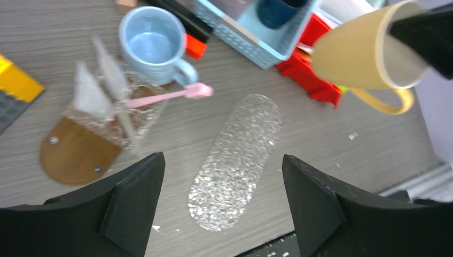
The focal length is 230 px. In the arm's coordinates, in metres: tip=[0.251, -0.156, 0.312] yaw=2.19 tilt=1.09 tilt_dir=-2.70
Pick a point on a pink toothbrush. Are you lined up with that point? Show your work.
Pink toothbrush: pixel (166, 96)
Where the gripper would land, going straight down: (172, 168)
Error right in the image ~ -0.026 m
Error up in the image ~ 0.092 m
Image right, in the arm's axes = (cos(yaw), sin(yaw)) = (cos(2.19), sin(2.19)) = (-0.580, 0.814)
Image up, in the arm's axes = (-sin(yaw), cos(yaw)) = (-0.814, -0.580)
Move = error right * image right + error up * image up = -0.026 * (-0.580, 0.814) + 0.092 * (-0.814, -0.580) = (-0.060, -0.075) m
Goal = tip + move = (0.251, -0.156) + (-0.060, -0.075) = (0.191, -0.231) m
Length of the move = sqrt((-0.060)**2 + (-0.075)**2) = 0.096 m
Lined up (within 0.02 m)? 0.096 >= 0.02, so no
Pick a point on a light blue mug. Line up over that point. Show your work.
Light blue mug: pixel (153, 43)
Where the gripper would land, going straight down: (172, 168)
Error right in the image ~ -0.050 m
Error up in the image ~ 0.218 m
Image right, in the arm's axes = (cos(yaw), sin(yaw)) = (cos(2.19), sin(2.19)) = (-0.580, 0.814)
Image up, in the arm's axes = (-sin(yaw), cos(yaw)) = (-0.814, -0.580)
Move = error right * image right + error up * image up = -0.050 * (-0.580, 0.814) + 0.218 * (-0.814, -0.580) = (-0.148, -0.167) m
Goal = tip + move = (0.251, -0.156) + (-0.148, -0.167) = (0.103, -0.323) m
Length of the move = sqrt((-0.148)**2 + (-0.167)**2) = 0.223 m
Lined up before moving (within 0.02 m)? 0.223 >= 0.02, so no
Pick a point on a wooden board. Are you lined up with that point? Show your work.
Wooden board: pixel (72, 152)
Where the gripper would land, going straight down: (172, 168)
Error right in the image ~ -0.156 m
Error up in the image ~ 0.022 m
Image right, in the arm's axes = (cos(yaw), sin(yaw)) = (cos(2.19), sin(2.19)) = (-0.580, 0.814)
Image up, in the arm's axes = (-sin(yaw), cos(yaw)) = (-0.814, -0.580)
Move = error right * image right + error up * image up = -0.156 * (-0.580, 0.814) + 0.022 * (-0.814, -0.580) = (0.073, -0.140) m
Goal = tip + move = (0.251, -0.156) + (0.073, -0.140) = (0.324, -0.296) m
Length of the move = sqrt(0.073**2 + (-0.140)**2) = 0.158 m
Lined up (within 0.02 m)? 0.158 >= 0.02, so no
